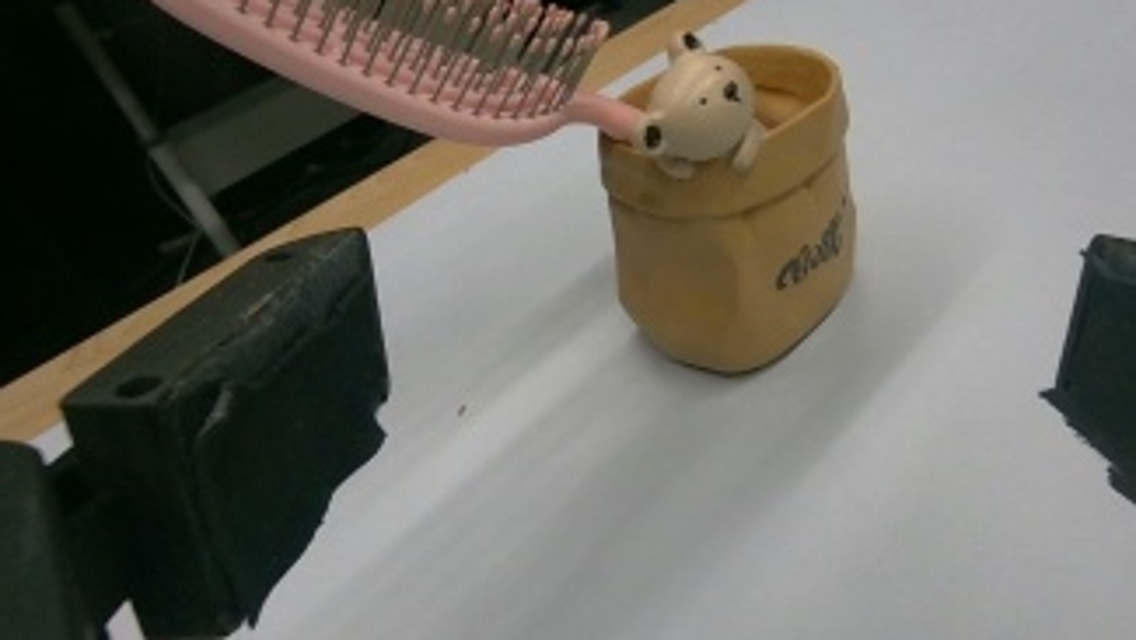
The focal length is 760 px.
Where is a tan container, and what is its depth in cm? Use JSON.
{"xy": [735, 239], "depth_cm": 21.5}
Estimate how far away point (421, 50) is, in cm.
16.2
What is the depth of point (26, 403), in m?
0.35
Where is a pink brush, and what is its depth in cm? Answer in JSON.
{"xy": [442, 54], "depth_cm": 16.5}
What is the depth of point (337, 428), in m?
0.08
